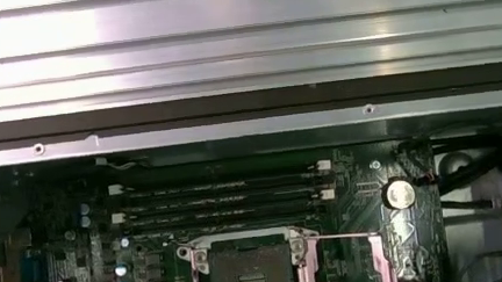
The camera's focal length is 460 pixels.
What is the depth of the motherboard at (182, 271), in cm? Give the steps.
True size ~ 30.6 cm
Opposite edges: (18, 269), (447, 276)
Size in the image = sqrt((447 - 18)**2 + (276 - 269)**2) = 429 px
Depth = focal length * true size / size in the image = 460 * 30.6 / 429 = 32.8 cm
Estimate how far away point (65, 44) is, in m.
0.371
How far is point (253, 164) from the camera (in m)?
0.336
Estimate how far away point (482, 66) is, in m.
0.190
